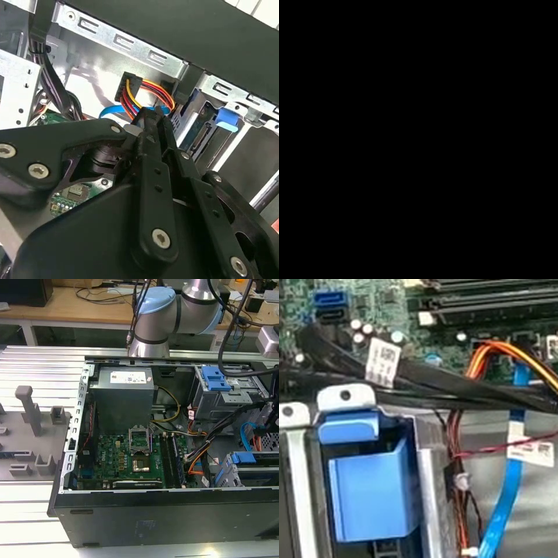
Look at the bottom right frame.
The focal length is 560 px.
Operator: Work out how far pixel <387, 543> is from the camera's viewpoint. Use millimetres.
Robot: 178 mm
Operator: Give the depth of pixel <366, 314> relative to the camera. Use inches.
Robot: 13 in
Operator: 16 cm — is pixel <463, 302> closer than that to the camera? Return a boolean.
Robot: false
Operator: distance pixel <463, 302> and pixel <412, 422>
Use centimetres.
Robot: 14 cm
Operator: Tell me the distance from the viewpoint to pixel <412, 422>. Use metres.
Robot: 0.19 m
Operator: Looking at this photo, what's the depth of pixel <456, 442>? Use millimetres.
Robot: 257 mm
